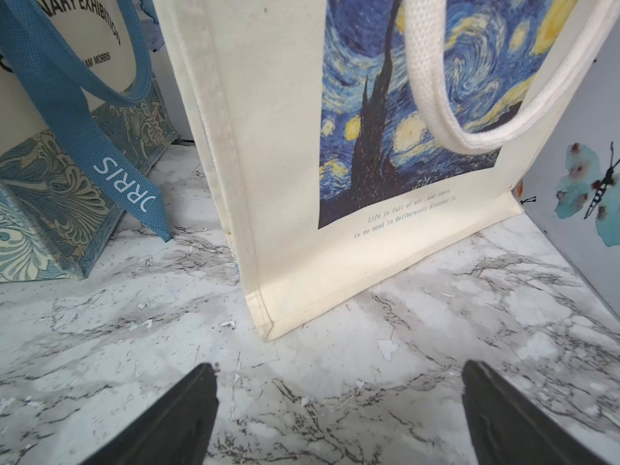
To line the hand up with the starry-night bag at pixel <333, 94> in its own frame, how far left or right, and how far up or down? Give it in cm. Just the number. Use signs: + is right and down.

-0.2, -8.7

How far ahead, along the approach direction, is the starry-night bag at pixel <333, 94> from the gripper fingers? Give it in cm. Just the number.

8.7

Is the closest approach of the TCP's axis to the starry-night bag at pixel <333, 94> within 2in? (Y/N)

N.

